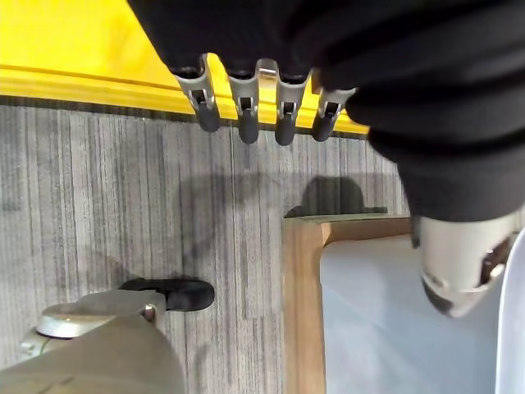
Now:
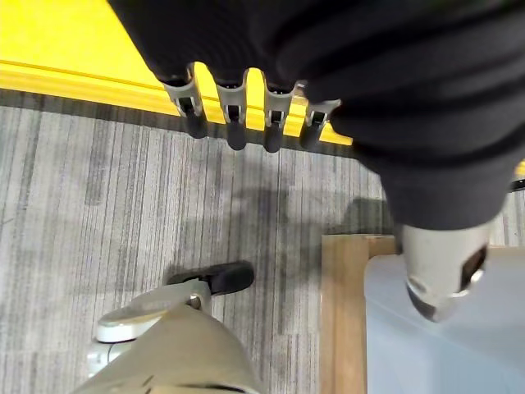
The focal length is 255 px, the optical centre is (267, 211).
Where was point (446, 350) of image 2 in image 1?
[395, 333]
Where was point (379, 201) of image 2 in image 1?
[337, 178]
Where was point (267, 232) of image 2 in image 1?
[224, 221]
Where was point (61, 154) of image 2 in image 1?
out of view
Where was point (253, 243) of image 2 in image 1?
[210, 233]
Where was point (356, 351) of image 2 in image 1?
[318, 326]
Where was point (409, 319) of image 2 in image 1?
[363, 301]
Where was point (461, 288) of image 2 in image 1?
on the gripper
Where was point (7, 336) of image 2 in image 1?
out of view
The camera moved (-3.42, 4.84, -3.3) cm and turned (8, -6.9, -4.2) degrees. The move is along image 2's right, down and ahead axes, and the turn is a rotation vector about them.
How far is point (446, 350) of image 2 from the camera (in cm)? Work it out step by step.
Same point in image 1: (395, 333)
Lens distortion: small
Without the rotation = (395, 333) rotated by (-8, 6.9, 4.2) degrees = (438, 404)
Shift in y = 404 - 350 = 54 px
Pixels from centre = 404 - 211 = 193 px
Depth = (focal length · move down - pixels from centre · move ahead) / shift = (255 · 4.84 - 193 · (-3.3)) / 54 = (1234.2 - (-636.9)) / 54 = 1871.1 / 54 = 34.6 cm
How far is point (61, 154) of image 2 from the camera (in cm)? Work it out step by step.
Same point in image 1: out of view, so can't triangulate
Estimated depth ≈ 55.5 cm
